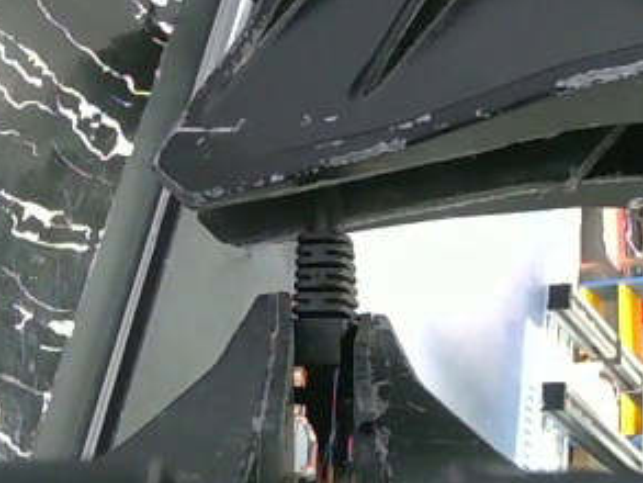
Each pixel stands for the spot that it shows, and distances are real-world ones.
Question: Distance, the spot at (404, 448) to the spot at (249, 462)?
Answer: ~1.5cm

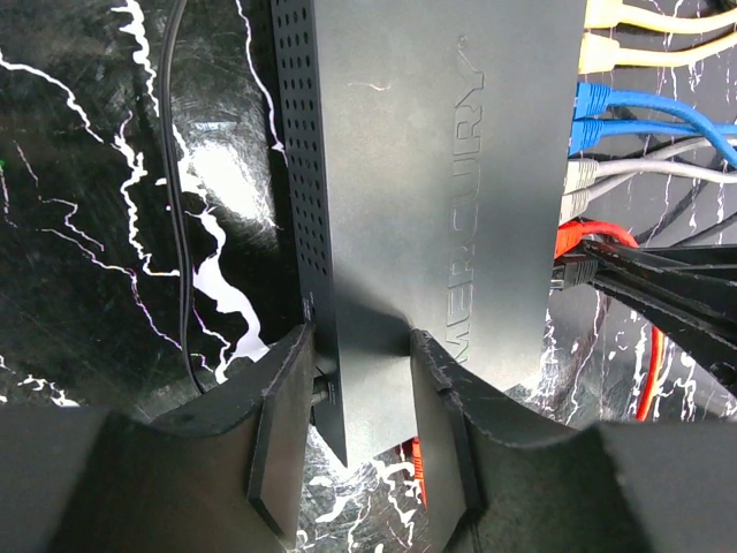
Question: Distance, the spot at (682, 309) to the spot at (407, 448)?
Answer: ~13.3cm

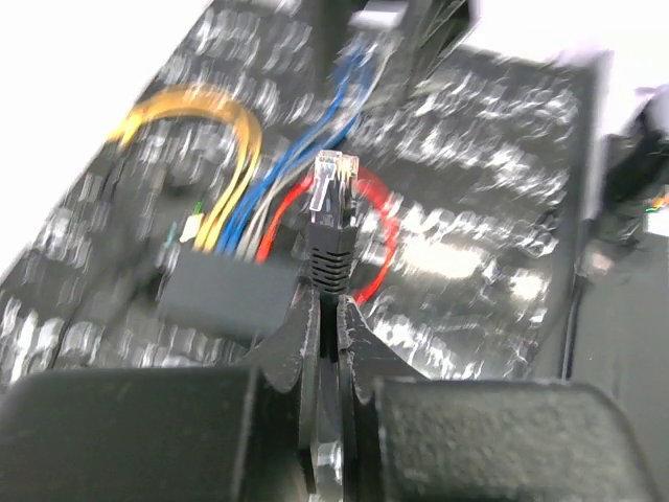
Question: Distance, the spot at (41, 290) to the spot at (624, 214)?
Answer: ~81.2cm

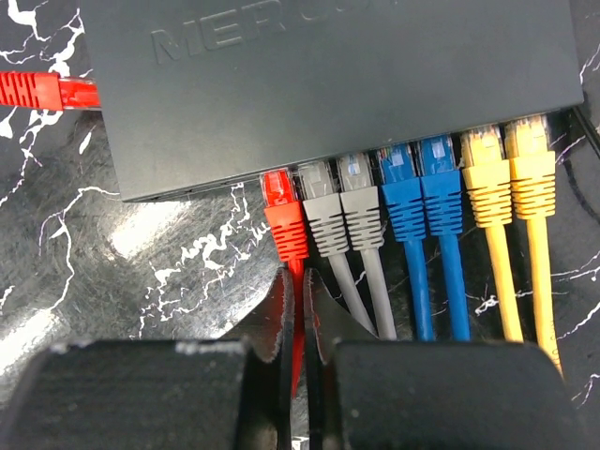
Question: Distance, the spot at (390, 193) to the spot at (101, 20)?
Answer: ~12.0cm

